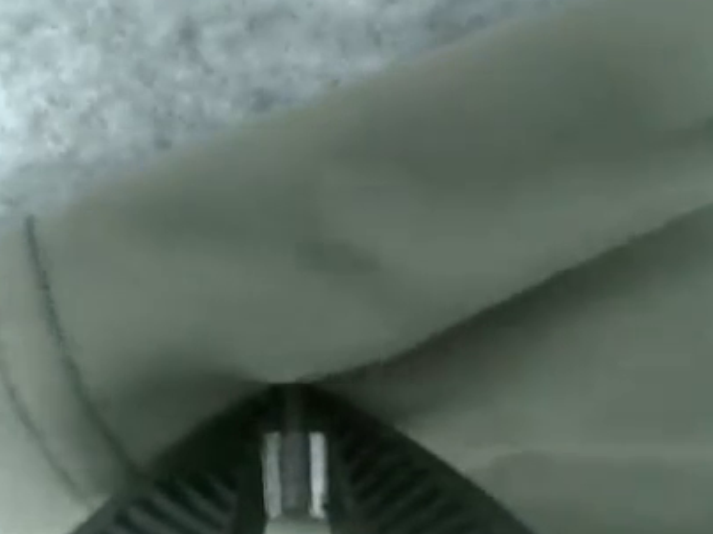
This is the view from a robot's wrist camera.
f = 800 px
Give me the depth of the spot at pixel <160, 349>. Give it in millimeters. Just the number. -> 104
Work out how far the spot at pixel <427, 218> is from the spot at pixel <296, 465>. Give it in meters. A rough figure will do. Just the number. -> 0.04
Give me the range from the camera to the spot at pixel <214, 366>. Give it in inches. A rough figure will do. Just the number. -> 4
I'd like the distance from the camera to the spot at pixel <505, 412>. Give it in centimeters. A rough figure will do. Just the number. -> 12
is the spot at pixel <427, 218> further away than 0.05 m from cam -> yep
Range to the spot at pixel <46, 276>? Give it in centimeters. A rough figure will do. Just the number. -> 10
